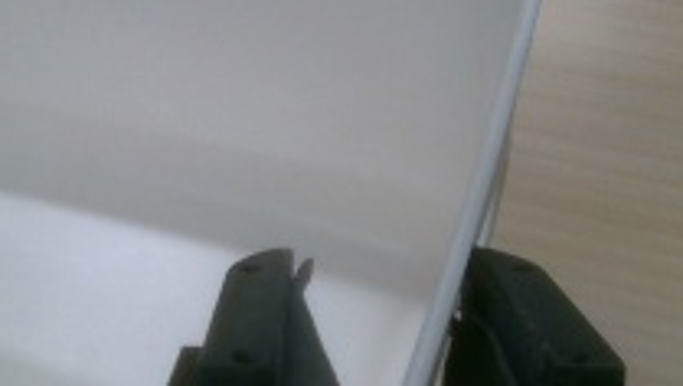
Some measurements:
<question>What's the depth of point [83, 318] in this frame?
A) 0.239 meters
B) 0.122 meters</question>
<answer>A</answer>
<question>I'm checking: point [44, 289] further than 0.13 meters from the camera?
A) Yes
B) No</question>
<answer>A</answer>
<question>Which one's further back, point [302, 210] or point [589, 17]?
A) point [302, 210]
B) point [589, 17]</question>
<answer>B</answer>
<question>What's the z-distance of point [27, 269] from the camera?
A) 0.531 meters
B) 0.251 meters</question>
<answer>B</answer>
<question>How far does point [174, 27] lie from the point of view of this shot?
A) 0.432 meters
B) 0.220 meters</question>
<answer>B</answer>
